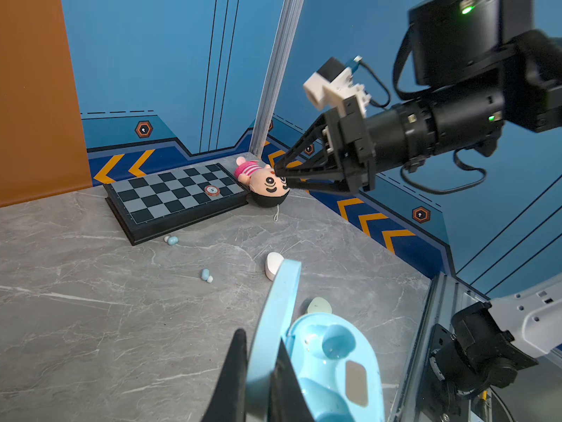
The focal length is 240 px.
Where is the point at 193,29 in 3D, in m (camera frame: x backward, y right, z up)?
(-0.549, -0.217, 0.416)

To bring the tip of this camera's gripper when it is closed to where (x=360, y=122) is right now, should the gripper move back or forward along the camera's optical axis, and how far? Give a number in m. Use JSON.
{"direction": "forward", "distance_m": 0.131}

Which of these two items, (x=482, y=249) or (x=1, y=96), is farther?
(x=482, y=249)

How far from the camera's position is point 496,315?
38.9cm

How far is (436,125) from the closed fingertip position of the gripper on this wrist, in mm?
235

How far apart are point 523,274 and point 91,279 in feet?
3.051

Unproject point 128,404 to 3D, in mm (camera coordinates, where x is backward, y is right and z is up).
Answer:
(-280, -191, -225)

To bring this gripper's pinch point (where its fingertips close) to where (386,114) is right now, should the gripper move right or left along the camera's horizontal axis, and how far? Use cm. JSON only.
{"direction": "right", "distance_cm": 11.3}

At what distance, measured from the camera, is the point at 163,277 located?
0.417 m

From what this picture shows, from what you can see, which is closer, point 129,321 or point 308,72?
point 129,321

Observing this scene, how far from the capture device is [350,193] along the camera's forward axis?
0.284 m

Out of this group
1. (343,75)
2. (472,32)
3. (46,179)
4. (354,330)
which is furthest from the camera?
(46,179)

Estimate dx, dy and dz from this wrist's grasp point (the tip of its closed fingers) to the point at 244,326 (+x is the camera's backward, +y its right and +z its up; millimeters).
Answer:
(-310, -55, -135)

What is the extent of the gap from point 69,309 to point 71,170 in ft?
1.057

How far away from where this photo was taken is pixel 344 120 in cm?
23.1

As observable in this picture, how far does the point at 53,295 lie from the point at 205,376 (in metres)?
0.260

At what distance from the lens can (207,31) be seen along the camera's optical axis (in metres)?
0.581

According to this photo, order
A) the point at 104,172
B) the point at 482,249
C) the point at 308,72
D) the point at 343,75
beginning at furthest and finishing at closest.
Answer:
the point at 308,72, the point at 482,249, the point at 104,172, the point at 343,75

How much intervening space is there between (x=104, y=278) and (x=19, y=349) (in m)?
0.124

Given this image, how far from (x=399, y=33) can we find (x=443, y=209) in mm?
437

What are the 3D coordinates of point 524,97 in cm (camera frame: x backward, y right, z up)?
(-20.9, 19.3, 8.5)

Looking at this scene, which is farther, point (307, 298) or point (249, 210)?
point (249, 210)

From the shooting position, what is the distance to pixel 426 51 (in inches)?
8.15

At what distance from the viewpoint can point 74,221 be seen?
1.425 feet

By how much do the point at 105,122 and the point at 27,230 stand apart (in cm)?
25.9

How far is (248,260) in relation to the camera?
515 millimetres

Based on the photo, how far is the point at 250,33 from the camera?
0.685 metres
